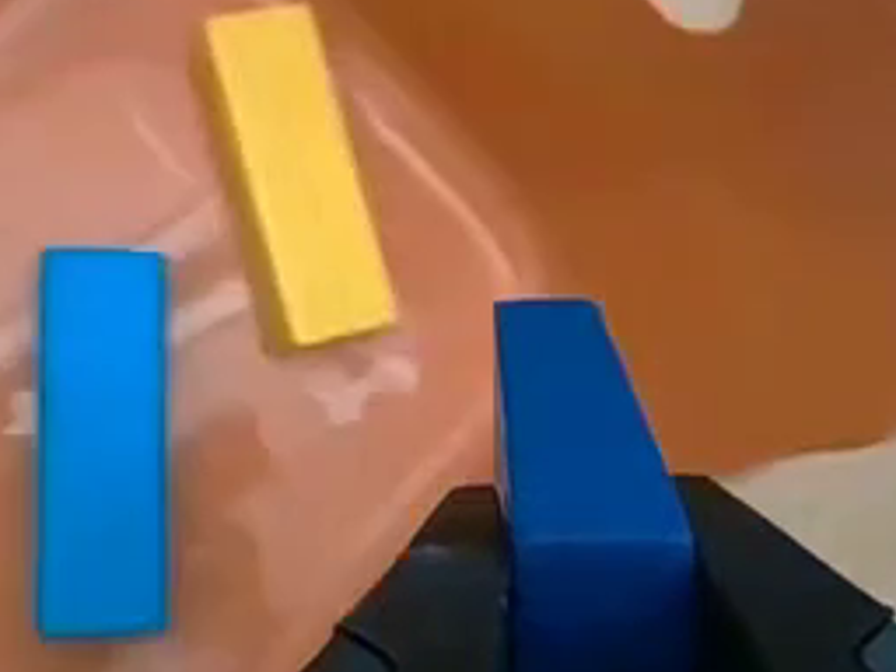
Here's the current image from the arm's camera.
Hey, how wide's the yellow bar? (in cm)
Answer: 2.8
Tell which is farther away: the blue block or the yellow bar.
Answer: yellow bar
how big is the yellow bar lengthwise
(in cm)
Answer: 7.2
